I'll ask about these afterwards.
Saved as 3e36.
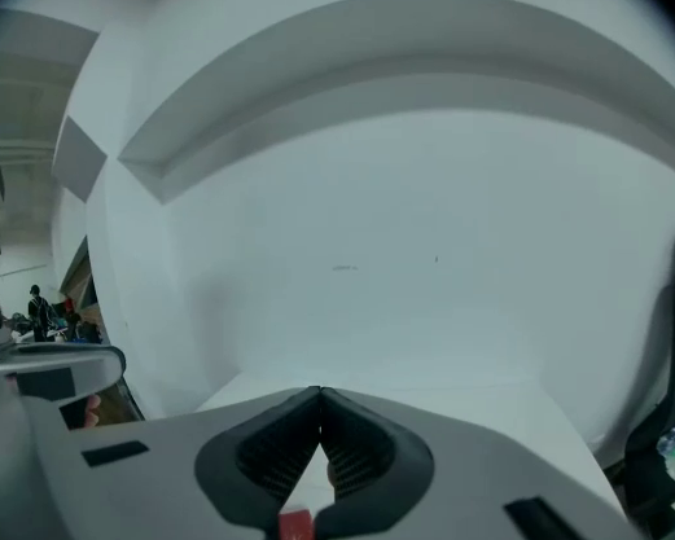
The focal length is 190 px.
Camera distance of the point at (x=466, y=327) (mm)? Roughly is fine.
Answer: Depth: 326 millimetres.
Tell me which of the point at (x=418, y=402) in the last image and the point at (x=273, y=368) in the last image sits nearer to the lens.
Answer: It looks like the point at (x=418, y=402) in the last image is nearer.
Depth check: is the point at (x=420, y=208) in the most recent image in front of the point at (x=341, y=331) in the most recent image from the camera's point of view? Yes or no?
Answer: Yes.
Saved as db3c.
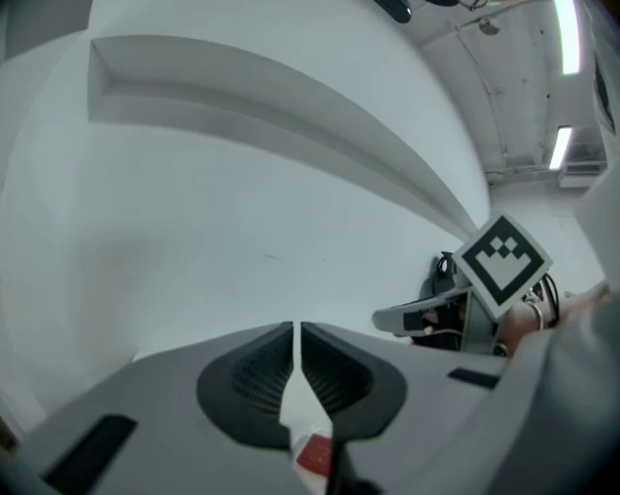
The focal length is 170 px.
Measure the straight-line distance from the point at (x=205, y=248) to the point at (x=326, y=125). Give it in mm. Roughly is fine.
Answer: I'd say 510 millimetres.
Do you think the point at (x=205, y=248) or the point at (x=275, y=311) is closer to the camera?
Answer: Going with the point at (x=205, y=248).
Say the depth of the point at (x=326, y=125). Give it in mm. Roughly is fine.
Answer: 468 millimetres.
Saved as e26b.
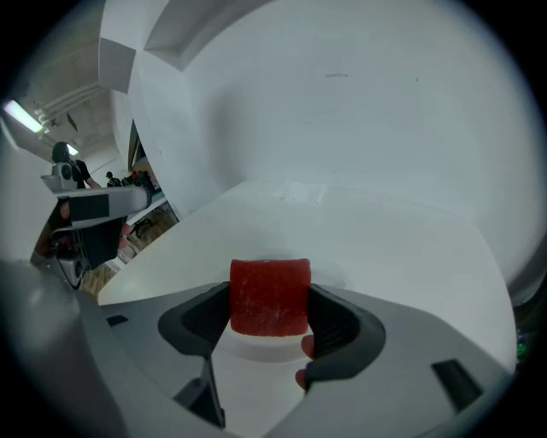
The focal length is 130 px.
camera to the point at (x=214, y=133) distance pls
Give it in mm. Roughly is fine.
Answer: Roughly 426 millimetres.
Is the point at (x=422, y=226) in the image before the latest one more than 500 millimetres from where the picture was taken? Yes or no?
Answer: Yes.
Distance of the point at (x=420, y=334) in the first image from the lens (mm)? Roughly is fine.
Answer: Looks like 351 millimetres.
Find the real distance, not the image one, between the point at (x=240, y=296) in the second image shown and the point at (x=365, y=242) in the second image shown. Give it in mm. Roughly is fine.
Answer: Estimated: 458 millimetres.
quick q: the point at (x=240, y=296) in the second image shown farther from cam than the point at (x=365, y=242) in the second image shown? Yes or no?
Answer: No.
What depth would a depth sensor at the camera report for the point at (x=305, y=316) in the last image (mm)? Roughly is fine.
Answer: Its depth is about 78 millimetres.
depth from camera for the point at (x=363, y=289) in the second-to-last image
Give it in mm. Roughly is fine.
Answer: Looks like 624 millimetres.
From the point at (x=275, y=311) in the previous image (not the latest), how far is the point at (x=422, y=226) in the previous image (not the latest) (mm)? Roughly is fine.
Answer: About 907 millimetres.
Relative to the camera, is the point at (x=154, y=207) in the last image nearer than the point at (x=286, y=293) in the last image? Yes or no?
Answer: No.
